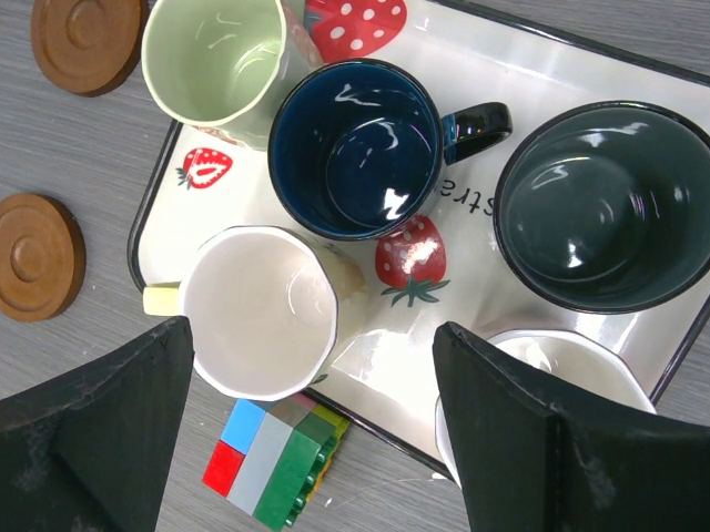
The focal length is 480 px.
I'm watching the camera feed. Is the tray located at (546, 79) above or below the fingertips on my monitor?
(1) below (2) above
(2)
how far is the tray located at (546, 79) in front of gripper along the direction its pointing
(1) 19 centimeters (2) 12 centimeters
(1)
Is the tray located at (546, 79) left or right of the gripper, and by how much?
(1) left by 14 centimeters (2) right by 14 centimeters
(2)
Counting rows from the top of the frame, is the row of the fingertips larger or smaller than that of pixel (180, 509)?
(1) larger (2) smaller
(2)
